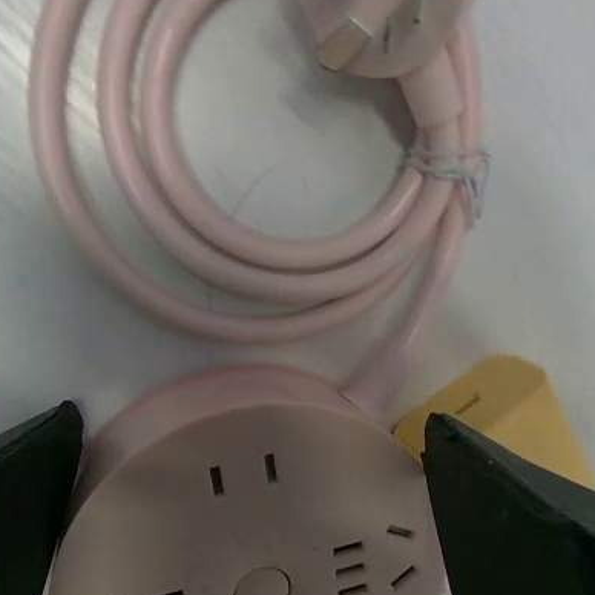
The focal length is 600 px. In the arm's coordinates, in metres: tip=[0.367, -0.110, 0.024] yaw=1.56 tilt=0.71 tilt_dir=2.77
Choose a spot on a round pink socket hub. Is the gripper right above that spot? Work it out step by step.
Round pink socket hub: pixel (250, 569)
Where the gripper would land: (250, 423)
Error right in the image ~ -0.005 m
Error up in the image ~ -0.029 m
Image right, in the arm's axes = (cos(yaw), sin(yaw)) = (cos(1.56), sin(1.56)) = (0.011, 1.000)
Image up, in the arm's axes = (-sin(yaw), cos(yaw)) = (-1.000, 0.011)
Move = error right * image right + error up * image up = -0.005 * (0.011, 1.000) + (-0.029) * (-1.000, 0.011) = (0.029, -0.005) m
Goal = tip + move = (0.367, -0.110) + (0.029, -0.005) = (0.396, -0.115) m
Length of the move = sqrt(0.029**2 + (-0.005)**2) = 0.029 m
Lined up (within 0.02 m)? 0.029 >= 0.02, so no
